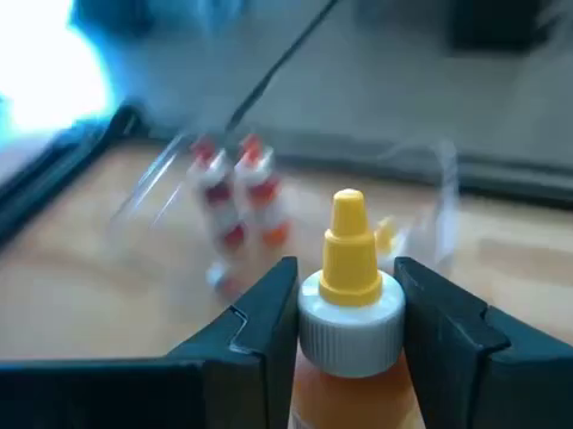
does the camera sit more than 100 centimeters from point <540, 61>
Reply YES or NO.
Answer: YES
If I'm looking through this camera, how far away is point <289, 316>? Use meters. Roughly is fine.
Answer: 0.08 meters
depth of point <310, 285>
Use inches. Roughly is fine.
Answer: 4 inches
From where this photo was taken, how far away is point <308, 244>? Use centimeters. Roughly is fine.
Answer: 40 centimeters
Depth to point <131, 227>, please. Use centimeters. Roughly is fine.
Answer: 45 centimeters
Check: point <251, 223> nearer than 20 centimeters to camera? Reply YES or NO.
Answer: NO
